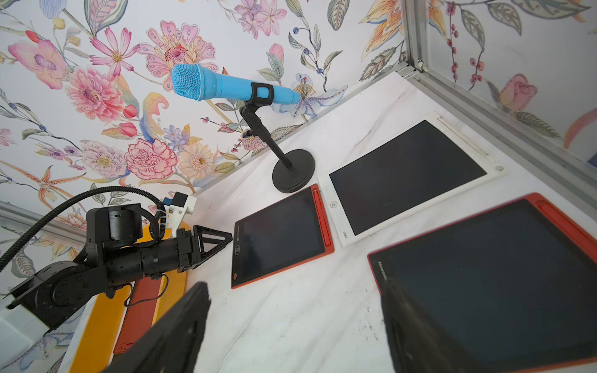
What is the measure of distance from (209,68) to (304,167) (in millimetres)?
305

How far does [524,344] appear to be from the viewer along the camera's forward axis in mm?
207

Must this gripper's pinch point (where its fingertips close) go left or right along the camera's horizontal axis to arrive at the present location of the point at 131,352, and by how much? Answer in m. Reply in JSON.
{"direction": "left", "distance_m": 0.049}

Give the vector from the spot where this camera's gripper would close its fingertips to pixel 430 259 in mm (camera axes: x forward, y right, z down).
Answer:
(186, 187, 50)

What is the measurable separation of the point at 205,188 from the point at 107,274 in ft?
1.379

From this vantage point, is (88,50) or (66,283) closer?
(66,283)

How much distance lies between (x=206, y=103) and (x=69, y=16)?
0.267 meters

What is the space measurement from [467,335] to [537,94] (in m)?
0.342

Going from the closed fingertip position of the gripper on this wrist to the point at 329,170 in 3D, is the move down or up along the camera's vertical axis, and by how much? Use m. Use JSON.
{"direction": "up", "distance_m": 0.069}

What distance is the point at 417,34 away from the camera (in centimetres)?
48.8

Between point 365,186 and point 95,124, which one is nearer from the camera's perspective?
point 365,186

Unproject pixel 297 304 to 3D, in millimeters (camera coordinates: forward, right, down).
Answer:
(338, 9, 189)

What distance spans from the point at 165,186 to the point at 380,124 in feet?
2.175

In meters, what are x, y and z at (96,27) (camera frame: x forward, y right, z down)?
(0.403, -0.378, -0.274)

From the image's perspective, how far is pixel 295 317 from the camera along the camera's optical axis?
1.079 feet

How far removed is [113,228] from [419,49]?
71.6 cm

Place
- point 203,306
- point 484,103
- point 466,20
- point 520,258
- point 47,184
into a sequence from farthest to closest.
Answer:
point 47,184 > point 484,103 > point 466,20 > point 520,258 > point 203,306

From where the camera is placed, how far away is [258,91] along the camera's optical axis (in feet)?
1.227

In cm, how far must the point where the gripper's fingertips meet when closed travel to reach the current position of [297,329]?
27.6

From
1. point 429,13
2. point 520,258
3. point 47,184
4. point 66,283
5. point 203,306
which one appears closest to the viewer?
point 203,306

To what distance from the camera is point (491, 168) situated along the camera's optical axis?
0.302 meters

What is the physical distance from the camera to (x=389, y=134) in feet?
1.404

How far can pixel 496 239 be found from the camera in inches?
10.20

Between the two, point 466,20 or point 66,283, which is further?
point 466,20

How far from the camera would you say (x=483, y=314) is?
0.232m

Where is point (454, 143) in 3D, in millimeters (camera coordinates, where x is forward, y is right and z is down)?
(349, 273, -56)

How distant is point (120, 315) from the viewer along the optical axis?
0.514m
